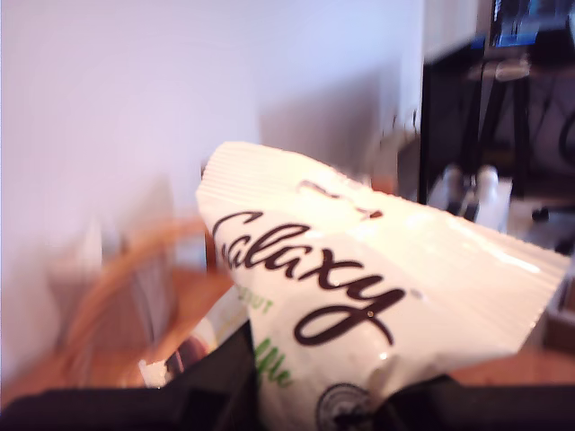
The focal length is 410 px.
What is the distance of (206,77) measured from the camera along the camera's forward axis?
0.702 meters

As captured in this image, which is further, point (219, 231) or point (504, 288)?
point (219, 231)

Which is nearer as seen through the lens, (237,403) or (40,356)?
(237,403)

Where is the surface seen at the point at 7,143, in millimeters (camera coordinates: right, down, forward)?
(-338, -91, 481)

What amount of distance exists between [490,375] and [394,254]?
42.3cm

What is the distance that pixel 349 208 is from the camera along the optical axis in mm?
102

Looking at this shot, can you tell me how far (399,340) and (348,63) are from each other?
1.106m

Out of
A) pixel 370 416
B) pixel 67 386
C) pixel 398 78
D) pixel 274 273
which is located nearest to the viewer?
pixel 370 416

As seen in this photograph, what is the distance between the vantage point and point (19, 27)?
0.465m

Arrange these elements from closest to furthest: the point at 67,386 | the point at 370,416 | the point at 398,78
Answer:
1. the point at 370,416
2. the point at 67,386
3. the point at 398,78

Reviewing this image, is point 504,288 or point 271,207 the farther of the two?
point 271,207

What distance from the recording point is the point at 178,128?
674 mm

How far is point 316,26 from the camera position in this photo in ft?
3.075

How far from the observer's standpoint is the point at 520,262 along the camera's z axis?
84 mm

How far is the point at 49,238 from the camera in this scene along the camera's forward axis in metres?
0.542

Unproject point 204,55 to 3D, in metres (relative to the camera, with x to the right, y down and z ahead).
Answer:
(-0.151, -0.279, 0.689)

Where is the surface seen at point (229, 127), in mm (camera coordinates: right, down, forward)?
(-121, -177, 769)

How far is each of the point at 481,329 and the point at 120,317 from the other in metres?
0.522

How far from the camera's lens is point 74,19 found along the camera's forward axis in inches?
20.11

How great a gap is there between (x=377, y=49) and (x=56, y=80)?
0.952 metres

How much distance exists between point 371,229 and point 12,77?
1.759 feet

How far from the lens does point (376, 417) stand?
0.242ft
